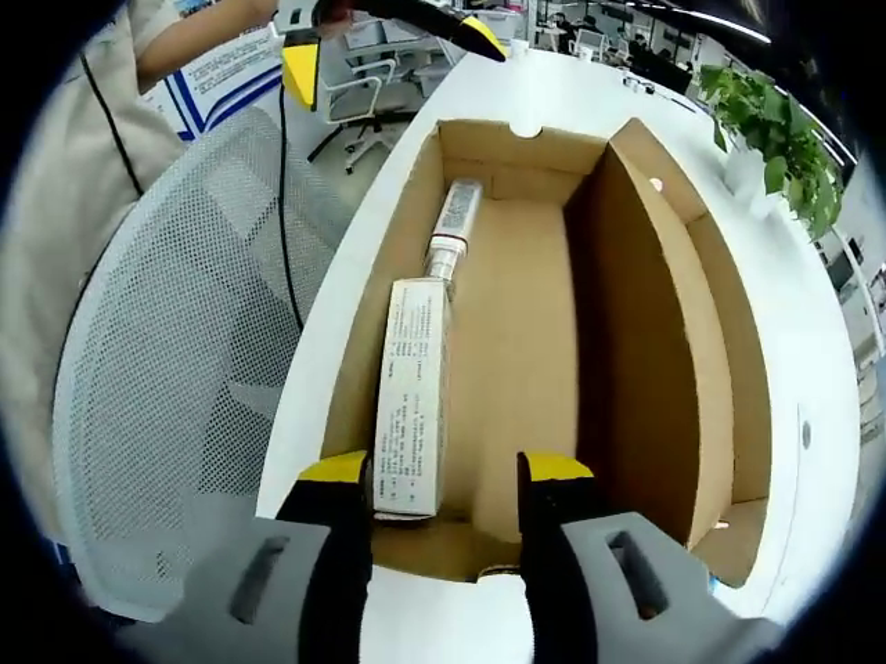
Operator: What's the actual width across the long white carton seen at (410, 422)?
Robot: 2.9 centimetres
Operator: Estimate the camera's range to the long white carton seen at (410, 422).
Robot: 12.1 centimetres
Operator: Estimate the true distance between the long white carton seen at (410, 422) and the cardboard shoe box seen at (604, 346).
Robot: 14.7 centimetres
